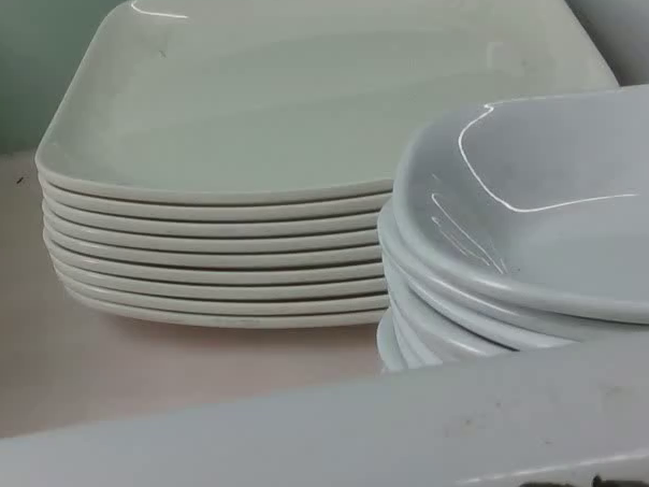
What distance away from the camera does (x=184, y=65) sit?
1.546 feet

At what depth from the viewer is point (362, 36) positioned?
48.7 centimetres

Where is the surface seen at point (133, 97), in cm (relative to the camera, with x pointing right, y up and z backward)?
(-8.7, 6.7, -44.4)

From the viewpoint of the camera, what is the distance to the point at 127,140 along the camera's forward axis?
41.1 cm

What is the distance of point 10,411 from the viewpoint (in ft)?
1.230

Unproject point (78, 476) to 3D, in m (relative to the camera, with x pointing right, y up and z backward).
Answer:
(-0.037, -0.035, -0.143)

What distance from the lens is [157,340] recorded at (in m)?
0.410

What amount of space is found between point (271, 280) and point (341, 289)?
2.7 centimetres

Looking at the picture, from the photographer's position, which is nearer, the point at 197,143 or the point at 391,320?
the point at 391,320

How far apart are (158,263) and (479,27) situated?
20.3cm

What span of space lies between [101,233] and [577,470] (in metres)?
0.266

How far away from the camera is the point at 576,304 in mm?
204

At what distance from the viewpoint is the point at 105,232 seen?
0.373 meters

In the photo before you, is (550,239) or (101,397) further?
(101,397)

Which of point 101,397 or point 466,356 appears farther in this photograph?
point 101,397

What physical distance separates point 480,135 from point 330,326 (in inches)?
5.80

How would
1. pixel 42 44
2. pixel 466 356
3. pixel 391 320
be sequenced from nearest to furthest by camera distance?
pixel 466 356
pixel 391 320
pixel 42 44

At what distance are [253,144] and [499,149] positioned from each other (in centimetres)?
14.8

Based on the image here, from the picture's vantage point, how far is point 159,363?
0.395m

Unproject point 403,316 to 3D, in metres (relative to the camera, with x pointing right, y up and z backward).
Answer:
(0.020, -0.019, -0.248)

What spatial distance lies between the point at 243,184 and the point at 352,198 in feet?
0.155

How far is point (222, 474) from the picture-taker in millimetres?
142

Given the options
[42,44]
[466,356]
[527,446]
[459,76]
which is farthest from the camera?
[42,44]
